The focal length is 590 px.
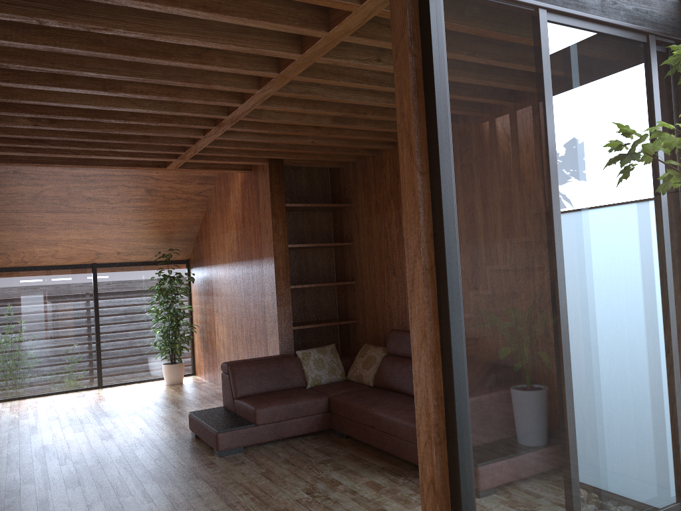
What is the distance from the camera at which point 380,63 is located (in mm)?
3026

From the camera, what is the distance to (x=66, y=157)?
4.95m

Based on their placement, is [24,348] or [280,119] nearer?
[280,119]

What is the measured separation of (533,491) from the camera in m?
1.75

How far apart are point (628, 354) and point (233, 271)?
526 cm

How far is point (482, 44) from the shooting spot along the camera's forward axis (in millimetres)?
1858

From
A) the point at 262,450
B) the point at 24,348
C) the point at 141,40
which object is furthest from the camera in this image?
the point at 24,348

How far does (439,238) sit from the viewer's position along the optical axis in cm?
204

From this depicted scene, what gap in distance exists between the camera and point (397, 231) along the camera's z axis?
5099mm

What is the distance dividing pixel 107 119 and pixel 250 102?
94cm

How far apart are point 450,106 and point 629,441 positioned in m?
1.16

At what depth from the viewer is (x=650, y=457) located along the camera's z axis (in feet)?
4.65

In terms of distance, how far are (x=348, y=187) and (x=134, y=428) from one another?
2952mm

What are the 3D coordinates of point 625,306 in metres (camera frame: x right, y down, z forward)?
(0.68, 0.12, 1.46)

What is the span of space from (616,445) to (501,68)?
3.65 feet

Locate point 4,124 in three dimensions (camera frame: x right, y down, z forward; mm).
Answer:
(-2138, -830, 3652)

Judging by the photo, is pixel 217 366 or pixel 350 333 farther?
pixel 217 366

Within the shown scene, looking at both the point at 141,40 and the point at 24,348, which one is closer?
the point at 141,40

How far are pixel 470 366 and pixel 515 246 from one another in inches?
17.9

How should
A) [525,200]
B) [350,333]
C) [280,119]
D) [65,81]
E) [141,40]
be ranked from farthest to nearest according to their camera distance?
[350,333], [280,119], [65,81], [141,40], [525,200]

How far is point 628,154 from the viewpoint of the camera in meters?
1.43

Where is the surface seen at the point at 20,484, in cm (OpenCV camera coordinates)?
(-215, 147, 385)

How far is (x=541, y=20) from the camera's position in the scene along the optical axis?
65.0 inches
